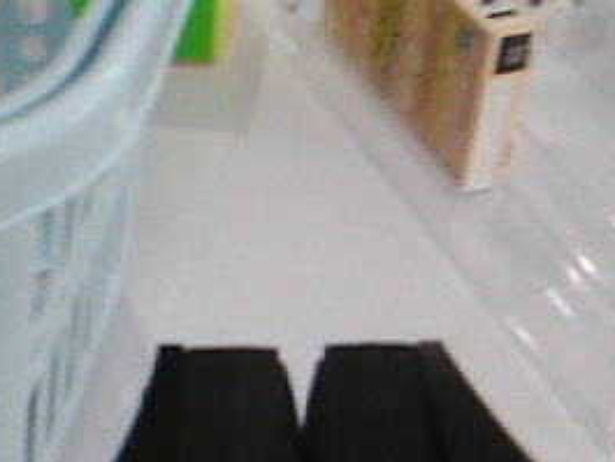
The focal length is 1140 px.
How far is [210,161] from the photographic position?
0.53 m

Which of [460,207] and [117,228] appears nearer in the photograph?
[117,228]

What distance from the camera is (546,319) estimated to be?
460mm

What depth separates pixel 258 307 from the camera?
0.45m

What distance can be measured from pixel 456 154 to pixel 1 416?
269mm

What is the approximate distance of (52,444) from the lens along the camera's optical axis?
35.8cm

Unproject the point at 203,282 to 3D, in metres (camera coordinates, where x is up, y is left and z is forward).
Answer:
(-0.020, 0.042, 0.463)

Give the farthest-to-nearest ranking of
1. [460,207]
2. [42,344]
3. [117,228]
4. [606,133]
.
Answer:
1. [606,133]
2. [460,207]
3. [117,228]
4. [42,344]

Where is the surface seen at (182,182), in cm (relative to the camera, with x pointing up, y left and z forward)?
(2.2, 5.6, 51.3)

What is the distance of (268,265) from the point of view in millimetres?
473

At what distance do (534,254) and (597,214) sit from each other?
4.3cm

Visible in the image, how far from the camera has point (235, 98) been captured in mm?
567

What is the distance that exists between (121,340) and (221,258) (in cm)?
6.1

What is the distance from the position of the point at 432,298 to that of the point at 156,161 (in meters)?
0.14

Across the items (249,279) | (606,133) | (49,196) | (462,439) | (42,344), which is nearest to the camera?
(462,439)

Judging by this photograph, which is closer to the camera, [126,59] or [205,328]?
[126,59]

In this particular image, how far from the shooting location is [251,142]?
0.54m

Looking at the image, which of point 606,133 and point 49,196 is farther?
point 606,133

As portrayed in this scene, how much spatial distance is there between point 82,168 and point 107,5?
0.05 meters

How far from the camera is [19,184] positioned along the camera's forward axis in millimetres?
220

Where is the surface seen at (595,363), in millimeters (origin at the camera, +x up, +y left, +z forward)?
(-49, -109, 443)

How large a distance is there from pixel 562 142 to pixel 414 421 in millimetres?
470

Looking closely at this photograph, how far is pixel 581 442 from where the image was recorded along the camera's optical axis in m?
0.41
